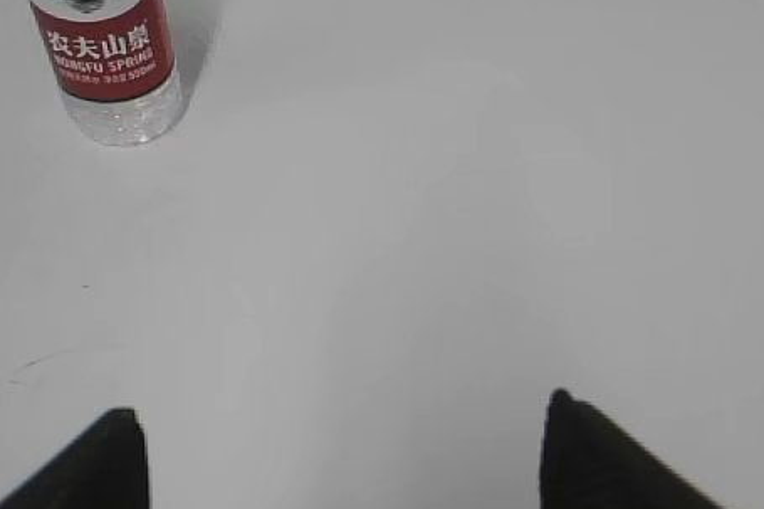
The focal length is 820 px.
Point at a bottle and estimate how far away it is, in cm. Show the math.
Pixel: (101, 31)
Endpoints: (39, 33), (164, 7)
Size in the image = √((164 − 39)² + (33 − 7)²) = 128 px
True size ≈ 6.0 cm
Distance from the camera = focal length × true size ÷ size in the image = 820 × 6.0 ÷ 128 = 38.4 cm
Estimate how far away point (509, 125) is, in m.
0.477
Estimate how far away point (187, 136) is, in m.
0.467
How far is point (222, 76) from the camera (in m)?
0.495
